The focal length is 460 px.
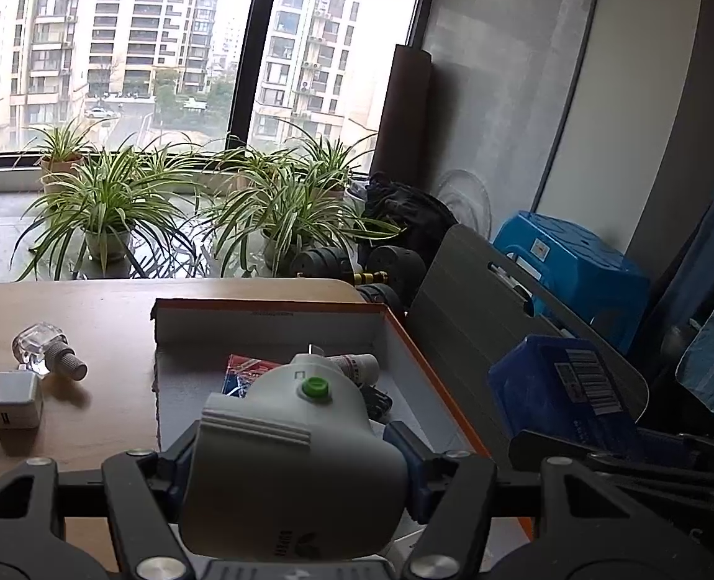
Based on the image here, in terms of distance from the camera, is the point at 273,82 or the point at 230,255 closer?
the point at 230,255

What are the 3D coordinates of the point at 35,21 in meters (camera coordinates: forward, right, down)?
(1.267, -1.240, -1.134)

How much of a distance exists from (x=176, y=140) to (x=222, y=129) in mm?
203

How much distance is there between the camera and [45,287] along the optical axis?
1.373ft

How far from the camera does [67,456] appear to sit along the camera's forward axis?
26.1 cm

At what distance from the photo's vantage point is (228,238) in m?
1.19

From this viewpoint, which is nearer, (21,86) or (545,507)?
(545,507)

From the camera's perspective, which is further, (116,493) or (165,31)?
(165,31)

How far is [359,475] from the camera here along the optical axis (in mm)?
99

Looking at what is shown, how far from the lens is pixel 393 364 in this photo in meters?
0.44

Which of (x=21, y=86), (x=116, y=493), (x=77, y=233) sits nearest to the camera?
(x=116, y=493)

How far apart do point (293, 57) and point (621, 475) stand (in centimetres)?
194.5

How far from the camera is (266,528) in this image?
0.301 ft

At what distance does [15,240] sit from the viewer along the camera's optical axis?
119.7 cm

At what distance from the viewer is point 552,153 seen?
3.963 ft

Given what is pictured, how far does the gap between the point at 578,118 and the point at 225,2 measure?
1383mm

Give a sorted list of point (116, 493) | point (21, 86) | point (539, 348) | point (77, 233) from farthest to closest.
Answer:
point (21, 86), point (77, 233), point (539, 348), point (116, 493)

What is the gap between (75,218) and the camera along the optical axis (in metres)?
1.04

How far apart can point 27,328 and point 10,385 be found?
11.8 centimetres

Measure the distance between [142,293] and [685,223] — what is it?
3.244ft

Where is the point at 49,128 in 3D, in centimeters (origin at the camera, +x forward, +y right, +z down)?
(151.4, -125.4, -70.9)

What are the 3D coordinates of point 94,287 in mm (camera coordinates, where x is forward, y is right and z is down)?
(445, -287, -6)

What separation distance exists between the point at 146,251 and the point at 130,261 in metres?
0.12
